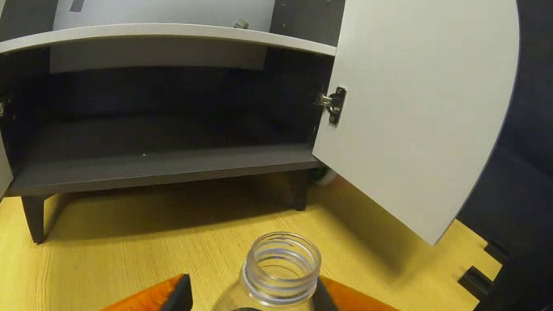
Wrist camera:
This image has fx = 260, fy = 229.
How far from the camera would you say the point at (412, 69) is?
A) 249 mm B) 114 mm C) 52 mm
A)

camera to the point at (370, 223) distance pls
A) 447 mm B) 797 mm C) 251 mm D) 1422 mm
A)

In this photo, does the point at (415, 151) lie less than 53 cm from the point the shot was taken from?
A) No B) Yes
B)

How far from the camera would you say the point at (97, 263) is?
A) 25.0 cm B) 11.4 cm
A)

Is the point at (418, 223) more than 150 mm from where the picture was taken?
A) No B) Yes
B)

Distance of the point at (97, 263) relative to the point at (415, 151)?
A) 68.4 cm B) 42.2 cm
B)

